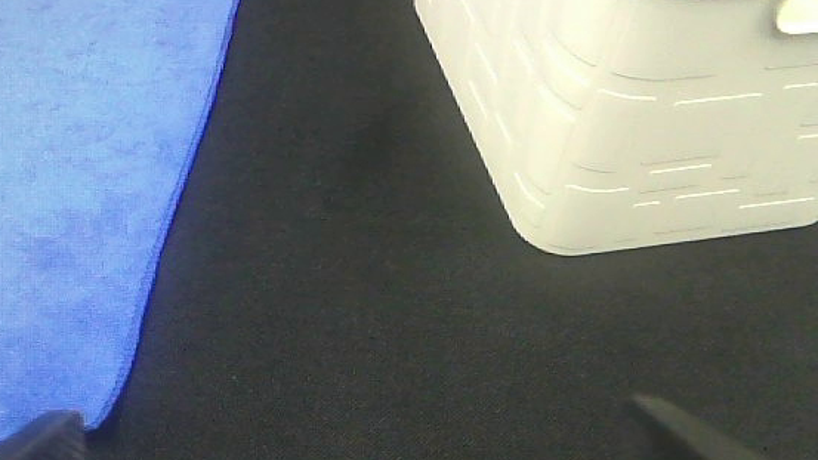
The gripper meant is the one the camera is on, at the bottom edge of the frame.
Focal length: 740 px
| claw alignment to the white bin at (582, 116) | Right by 5 inches; up by 0 inches |
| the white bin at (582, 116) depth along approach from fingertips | 10 inches |
